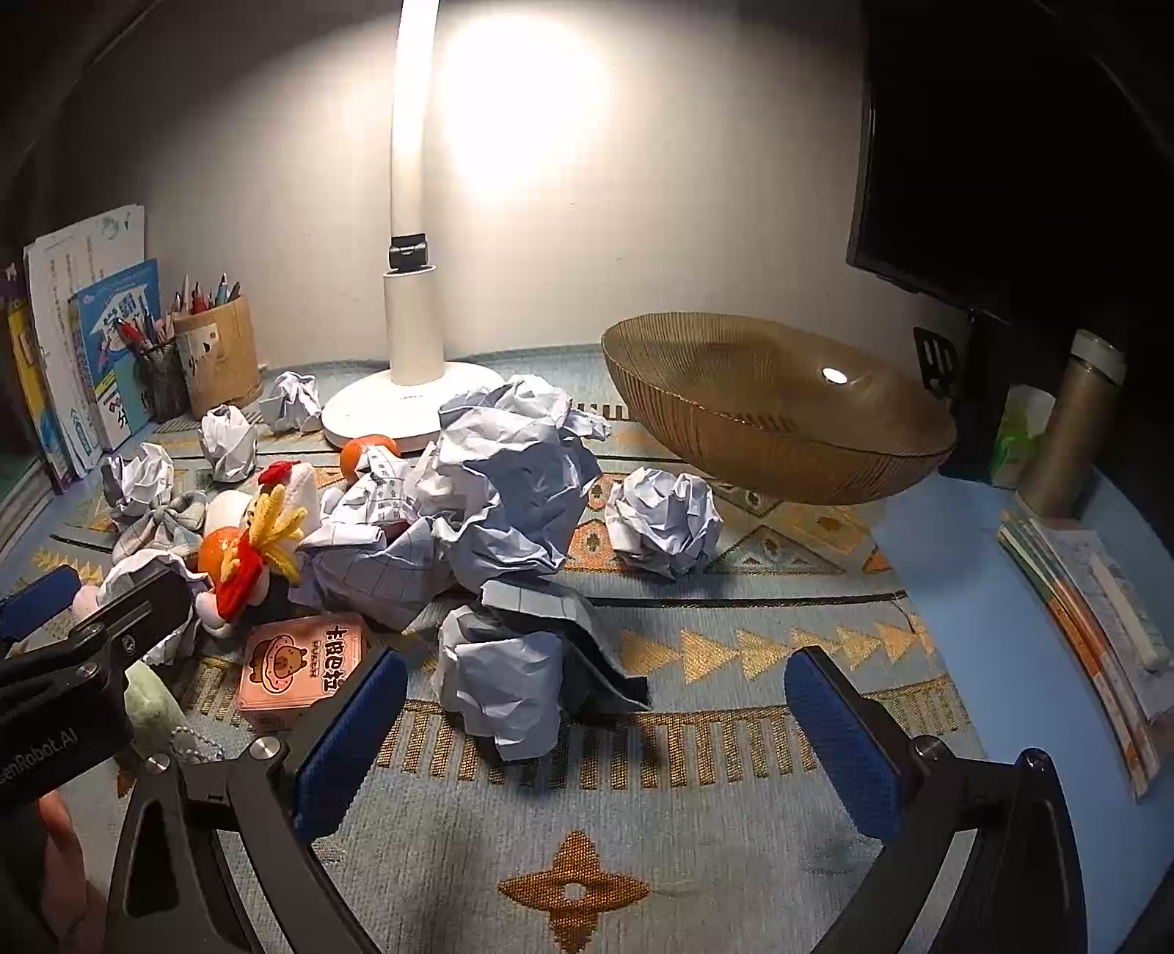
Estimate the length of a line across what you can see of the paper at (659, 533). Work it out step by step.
Real span ~ 4.9 cm
Edge pixels: (650, 571), (674, 475)
Span in the image = sqrt((674 - 650)**2 + (571 - 475)**2) = 99 px
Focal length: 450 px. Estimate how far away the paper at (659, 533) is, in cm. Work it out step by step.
Distance from the camera = focal length * real span / span in the image = 450 * 4.9 / 99 = 22.3 cm
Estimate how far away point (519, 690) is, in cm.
12.6
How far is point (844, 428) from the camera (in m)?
0.336
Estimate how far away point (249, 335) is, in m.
0.355
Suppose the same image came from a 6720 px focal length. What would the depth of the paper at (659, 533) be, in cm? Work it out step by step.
Distance from the camera = focal length * real span / span in the image = 6720 * 4.9 / 99 = 332.6 cm
